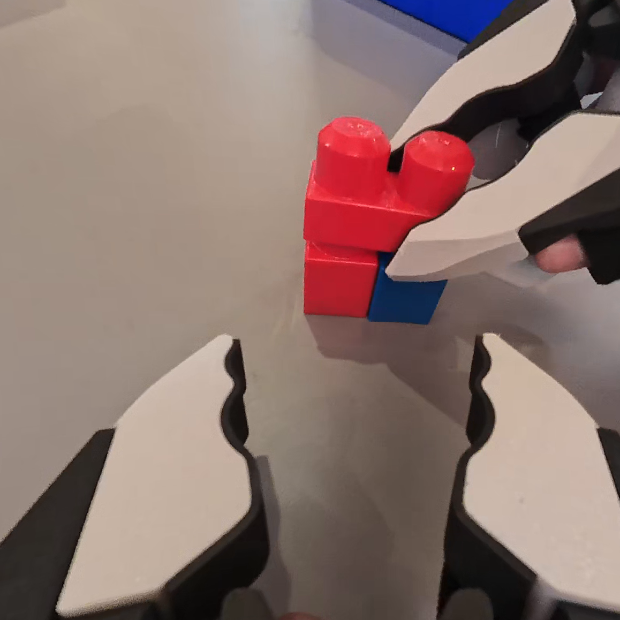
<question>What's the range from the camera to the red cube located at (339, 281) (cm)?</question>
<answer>I'd estimate 19.5 cm.</answer>
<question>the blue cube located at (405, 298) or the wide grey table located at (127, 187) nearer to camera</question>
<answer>That would be the blue cube.</answer>
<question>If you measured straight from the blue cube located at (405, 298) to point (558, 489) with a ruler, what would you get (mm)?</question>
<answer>Close to 137 mm.</answer>
